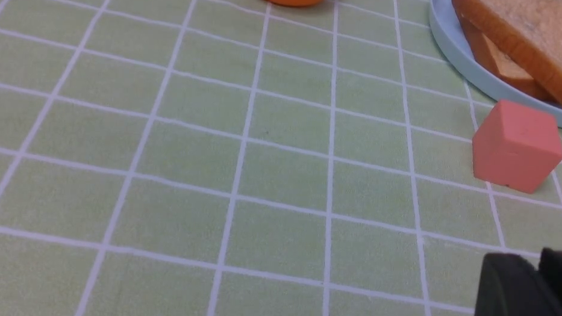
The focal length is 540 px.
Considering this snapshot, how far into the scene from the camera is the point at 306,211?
263 mm

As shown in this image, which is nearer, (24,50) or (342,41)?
(24,50)

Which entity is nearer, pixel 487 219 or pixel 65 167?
pixel 65 167

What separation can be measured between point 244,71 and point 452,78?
0.482 ft

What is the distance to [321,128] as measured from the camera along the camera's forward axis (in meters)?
0.304

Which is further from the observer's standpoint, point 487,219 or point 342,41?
point 342,41

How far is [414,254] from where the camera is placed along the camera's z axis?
261mm

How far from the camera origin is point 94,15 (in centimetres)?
32.2

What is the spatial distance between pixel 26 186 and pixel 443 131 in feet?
0.744

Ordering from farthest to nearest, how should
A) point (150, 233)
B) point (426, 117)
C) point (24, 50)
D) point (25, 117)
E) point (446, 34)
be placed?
point (446, 34)
point (426, 117)
point (24, 50)
point (25, 117)
point (150, 233)

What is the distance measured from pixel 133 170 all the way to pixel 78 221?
35 mm

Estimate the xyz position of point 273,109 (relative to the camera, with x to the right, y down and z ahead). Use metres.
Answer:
(-0.004, -0.027, 0.305)

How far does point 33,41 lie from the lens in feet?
0.971

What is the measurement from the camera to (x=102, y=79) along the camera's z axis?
11.40 inches

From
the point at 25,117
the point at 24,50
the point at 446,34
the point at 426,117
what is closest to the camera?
the point at 25,117

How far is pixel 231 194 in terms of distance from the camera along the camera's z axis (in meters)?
0.259

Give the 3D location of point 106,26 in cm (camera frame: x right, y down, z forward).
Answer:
(-9.9, -7.5, 31.8)

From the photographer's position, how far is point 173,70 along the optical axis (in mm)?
307

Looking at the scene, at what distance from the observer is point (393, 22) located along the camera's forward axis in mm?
398

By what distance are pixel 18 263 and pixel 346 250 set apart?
13.5 centimetres

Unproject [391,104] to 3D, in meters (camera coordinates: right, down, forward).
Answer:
(0.069, -0.033, 0.334)

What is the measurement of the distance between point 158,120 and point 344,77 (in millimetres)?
122

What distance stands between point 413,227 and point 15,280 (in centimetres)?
17.7
